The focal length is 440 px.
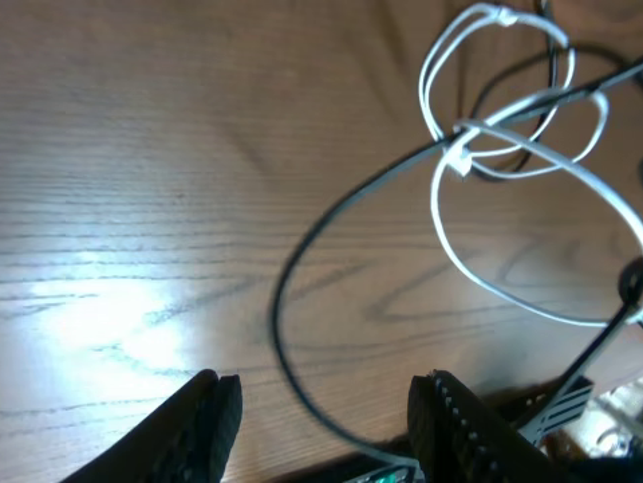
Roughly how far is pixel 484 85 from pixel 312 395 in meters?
0.272

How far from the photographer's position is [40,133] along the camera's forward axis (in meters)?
0.204

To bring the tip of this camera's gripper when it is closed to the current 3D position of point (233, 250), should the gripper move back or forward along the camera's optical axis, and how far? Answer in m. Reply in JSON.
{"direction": "forward", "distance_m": 0.177}

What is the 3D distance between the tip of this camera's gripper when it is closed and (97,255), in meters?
0.188

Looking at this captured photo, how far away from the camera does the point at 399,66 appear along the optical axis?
0.276 meters

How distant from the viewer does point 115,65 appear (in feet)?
0.679

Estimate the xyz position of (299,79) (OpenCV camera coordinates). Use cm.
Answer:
(-1.3, -9.3, 25.0)

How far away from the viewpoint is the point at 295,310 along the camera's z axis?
0.312 metres

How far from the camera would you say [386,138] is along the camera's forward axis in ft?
0.960

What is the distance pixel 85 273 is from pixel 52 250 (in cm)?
2.0

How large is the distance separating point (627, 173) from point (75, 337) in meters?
0.511

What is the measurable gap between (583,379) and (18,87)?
65.2cm

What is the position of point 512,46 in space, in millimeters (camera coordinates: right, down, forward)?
(138, -141, 312)

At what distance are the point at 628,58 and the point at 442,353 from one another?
1.018ft

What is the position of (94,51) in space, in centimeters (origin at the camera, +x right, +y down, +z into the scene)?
(-10.5, -8.8, 20.1)

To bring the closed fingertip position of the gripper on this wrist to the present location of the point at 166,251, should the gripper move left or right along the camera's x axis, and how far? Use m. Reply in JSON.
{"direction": "left", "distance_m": 0.090}

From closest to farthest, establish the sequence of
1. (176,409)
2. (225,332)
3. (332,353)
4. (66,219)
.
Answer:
(176,409)
(66,219)
(225,332)
(332,353)

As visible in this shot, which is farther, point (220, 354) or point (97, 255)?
point (220, 354)

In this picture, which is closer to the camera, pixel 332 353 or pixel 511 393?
pixel 332 353

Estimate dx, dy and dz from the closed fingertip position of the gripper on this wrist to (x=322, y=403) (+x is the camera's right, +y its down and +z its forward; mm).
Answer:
(1, 101, 268)

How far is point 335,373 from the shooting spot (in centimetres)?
35.7

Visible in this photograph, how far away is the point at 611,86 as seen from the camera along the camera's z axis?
377 millimetres

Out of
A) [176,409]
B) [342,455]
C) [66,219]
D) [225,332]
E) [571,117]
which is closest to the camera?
[176,409]

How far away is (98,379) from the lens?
26.4 cm

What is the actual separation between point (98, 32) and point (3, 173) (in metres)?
0.079

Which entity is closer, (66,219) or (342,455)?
(66,219)

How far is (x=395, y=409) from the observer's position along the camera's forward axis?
1.359ft
